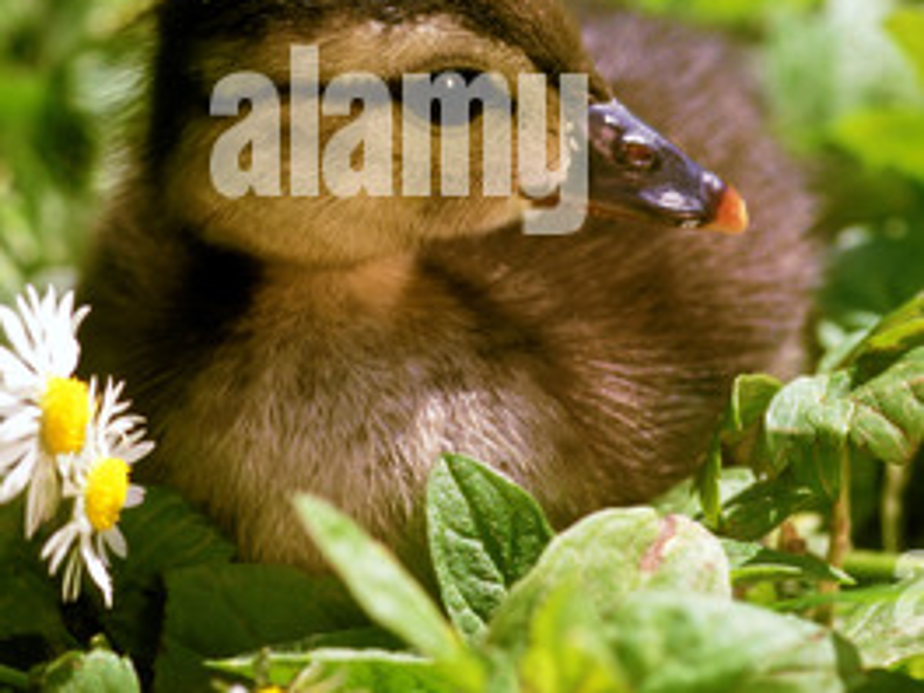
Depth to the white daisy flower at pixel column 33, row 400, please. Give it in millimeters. 269 millimeters
